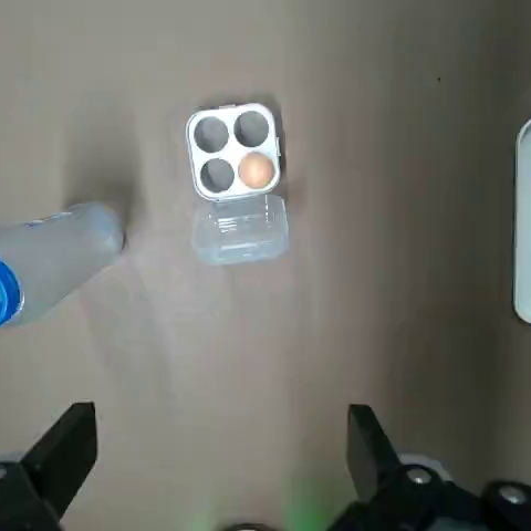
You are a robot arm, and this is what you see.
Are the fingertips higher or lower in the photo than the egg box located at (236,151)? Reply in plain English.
The fingertips are lower in the photo.
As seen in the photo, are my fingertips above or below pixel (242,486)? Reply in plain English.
The fingertips appear above pixel (242,486) in the photo.
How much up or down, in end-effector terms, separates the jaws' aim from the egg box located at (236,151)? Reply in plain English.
That's 0.146 m up, gripper frame.
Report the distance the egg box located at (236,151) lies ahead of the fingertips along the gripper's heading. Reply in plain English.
0.363 m forward.
